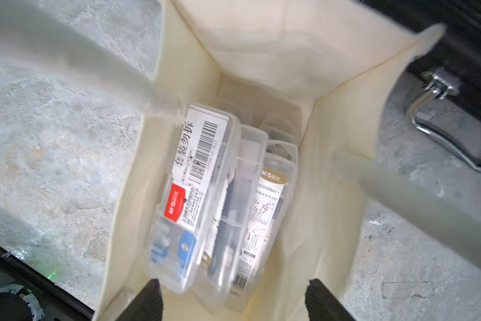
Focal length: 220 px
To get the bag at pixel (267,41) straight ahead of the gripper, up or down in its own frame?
up

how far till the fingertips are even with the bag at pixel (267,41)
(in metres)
about 0.073 m

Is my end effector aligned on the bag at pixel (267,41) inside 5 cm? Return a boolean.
false

